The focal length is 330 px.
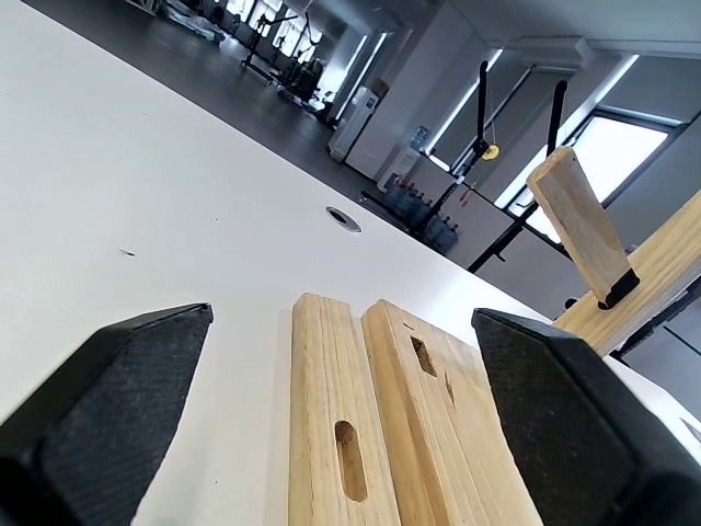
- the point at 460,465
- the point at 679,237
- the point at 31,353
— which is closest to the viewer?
the point at 31,353

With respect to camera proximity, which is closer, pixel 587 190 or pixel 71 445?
pixel 71 445

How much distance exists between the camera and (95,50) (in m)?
0.381

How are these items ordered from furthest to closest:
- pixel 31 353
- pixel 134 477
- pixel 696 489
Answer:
pixel 31 353
pixel 134 477
pixel 696 489

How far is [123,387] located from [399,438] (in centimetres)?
13.7

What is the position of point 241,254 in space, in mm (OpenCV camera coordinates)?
(-79, -24, 240)

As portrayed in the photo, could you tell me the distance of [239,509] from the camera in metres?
0.116

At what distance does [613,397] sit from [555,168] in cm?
16.8

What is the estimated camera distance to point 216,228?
0.247 meters

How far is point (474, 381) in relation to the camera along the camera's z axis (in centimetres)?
23.5

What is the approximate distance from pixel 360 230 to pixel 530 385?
0.410 meters

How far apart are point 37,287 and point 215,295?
0.246ft

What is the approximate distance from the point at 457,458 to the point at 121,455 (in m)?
0.146

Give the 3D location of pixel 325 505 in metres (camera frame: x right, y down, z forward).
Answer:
(-0.009, 0.078, 0.120)

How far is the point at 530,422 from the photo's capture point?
0.230 ft

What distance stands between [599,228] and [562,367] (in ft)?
0.610

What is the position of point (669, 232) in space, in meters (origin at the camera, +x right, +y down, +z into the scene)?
(0.206, -0.035, 0.213)

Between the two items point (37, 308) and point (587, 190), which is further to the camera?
point (587, 190)

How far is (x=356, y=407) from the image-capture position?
16.4cm

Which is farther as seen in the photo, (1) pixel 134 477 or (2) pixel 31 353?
(2) pixel 31 353

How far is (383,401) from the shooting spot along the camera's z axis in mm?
187

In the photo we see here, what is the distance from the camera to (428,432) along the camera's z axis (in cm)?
16.3

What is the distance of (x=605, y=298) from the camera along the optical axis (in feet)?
0.730
